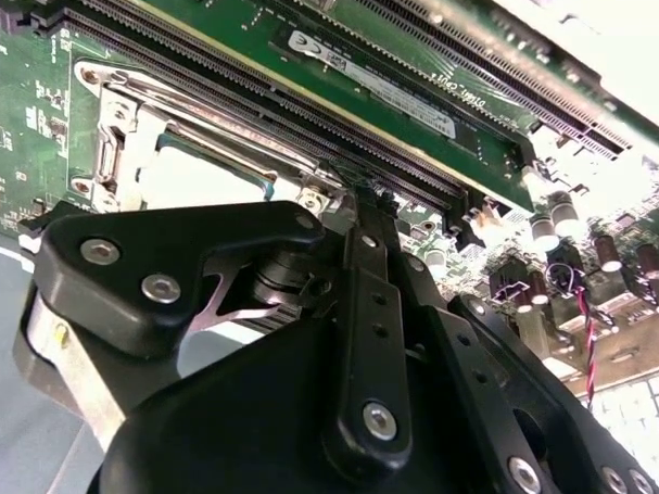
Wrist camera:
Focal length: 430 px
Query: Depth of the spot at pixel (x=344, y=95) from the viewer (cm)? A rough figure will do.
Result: ~10 centimetres.
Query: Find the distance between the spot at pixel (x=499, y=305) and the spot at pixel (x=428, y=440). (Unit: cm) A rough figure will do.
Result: ~13 centimetres.
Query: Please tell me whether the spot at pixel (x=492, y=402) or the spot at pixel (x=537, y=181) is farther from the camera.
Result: The spot at pixel (x=537, y=181).
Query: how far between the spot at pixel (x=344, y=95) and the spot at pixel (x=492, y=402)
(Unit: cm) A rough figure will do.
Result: ~7 centimetres.
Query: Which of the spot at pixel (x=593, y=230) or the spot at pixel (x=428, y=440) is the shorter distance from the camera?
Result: The spot at pixel (x=428, y=440).
